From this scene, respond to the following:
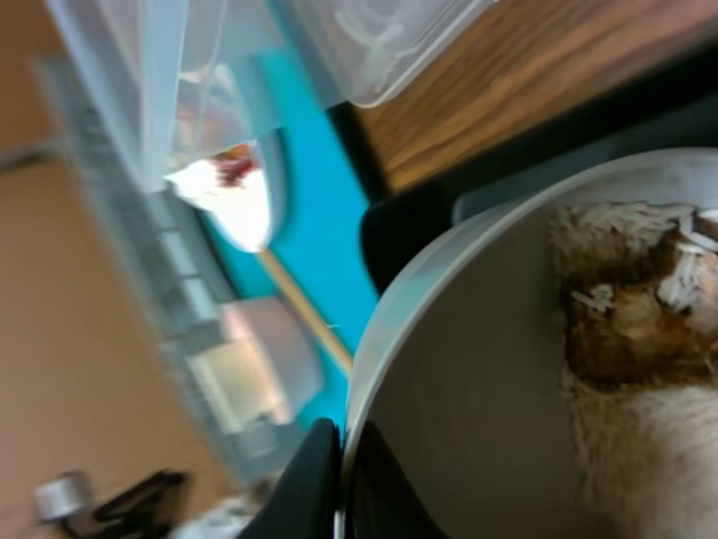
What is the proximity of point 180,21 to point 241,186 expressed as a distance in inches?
11.28

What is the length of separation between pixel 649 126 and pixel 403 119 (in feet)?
0.333

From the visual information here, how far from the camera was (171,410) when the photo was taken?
3.375ft

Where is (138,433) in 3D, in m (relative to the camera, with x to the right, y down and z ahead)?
(-0.465, 0.345, 1.002)

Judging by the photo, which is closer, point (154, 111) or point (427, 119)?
point (154, 111)

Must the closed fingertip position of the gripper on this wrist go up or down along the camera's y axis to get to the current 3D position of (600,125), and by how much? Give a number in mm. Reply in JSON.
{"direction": "up", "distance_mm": 73}

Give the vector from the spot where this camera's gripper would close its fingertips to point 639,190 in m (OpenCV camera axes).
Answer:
(0.065, -0.052, 0.014)

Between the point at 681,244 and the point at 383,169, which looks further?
the point at 383,169

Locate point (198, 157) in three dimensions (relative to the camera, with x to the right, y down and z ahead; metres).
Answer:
(-0.056, -0.038, 0.165)

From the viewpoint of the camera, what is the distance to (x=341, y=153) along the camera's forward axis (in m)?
0.229

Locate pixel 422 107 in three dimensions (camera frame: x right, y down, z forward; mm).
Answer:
(25, -64, 191)

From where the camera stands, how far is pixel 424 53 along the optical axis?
173mm

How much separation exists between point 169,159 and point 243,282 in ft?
1.202

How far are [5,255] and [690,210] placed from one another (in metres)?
1.138

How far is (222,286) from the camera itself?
49.9 centimetres

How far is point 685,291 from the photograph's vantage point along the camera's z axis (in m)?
0.114

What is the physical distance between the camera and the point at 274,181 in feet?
1.018

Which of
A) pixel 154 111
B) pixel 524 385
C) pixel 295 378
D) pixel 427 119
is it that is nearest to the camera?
pixel 154 111

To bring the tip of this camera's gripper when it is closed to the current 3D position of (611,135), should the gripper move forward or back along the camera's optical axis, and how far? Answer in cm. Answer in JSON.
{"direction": "forward", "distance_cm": 3.7}

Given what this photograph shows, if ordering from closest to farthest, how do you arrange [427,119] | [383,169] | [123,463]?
[427,119], [383,169], [123,463]

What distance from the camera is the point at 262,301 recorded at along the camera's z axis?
1.367 feet

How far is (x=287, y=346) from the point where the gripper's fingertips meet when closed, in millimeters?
302

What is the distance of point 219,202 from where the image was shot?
0.401 m

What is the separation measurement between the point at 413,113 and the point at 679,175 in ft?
0.368

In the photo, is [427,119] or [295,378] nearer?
[427,119]

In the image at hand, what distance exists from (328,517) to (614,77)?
12.7 cm

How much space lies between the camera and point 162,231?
48.4 cm
